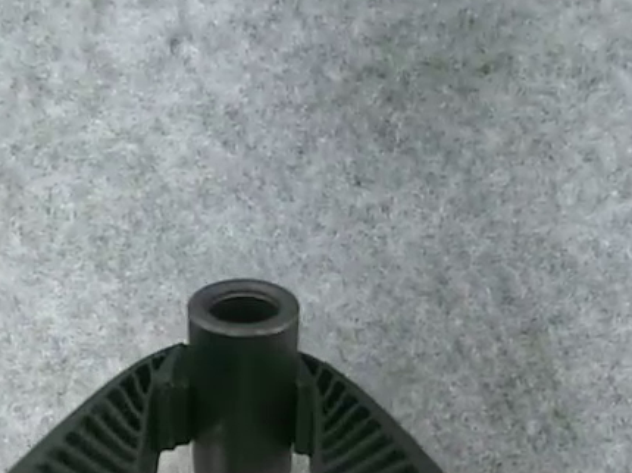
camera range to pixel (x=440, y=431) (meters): 0.233
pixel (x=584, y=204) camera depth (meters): 0.232
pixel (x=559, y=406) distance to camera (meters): 0.232
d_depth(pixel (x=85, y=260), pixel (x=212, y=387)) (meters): 0.121
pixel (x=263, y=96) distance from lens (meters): 0.236
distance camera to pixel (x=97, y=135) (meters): 0.238
